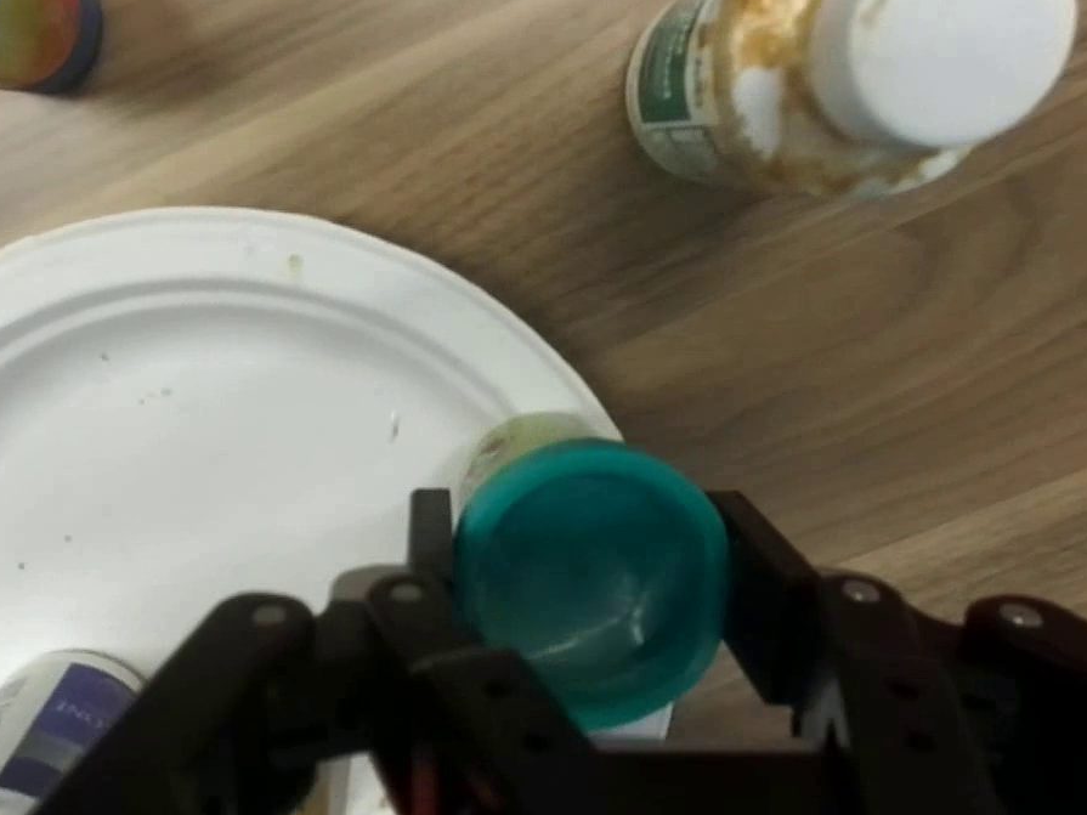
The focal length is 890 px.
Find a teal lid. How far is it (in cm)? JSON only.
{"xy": [588, 572], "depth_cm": 16.1}
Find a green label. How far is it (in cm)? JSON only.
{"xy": [663, 62], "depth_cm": 16.3}
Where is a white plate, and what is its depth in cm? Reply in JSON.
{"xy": [129, 436], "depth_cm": 22.2}
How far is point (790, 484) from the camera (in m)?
0.224
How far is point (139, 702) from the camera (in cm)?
10.1
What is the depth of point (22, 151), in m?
0.204
